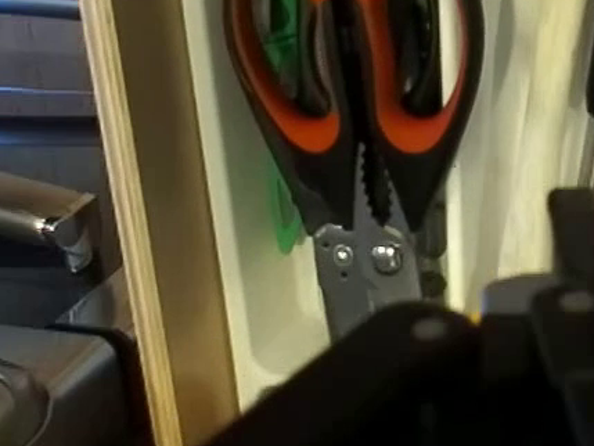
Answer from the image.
* **estimated depth of point (539, 129):** 363mm
* **estimated depth of point (215, 234):** 428mm
* **estimated depth of point (107, 43):** 372mm
* **estimated depth of point (72, 306):** 490mm
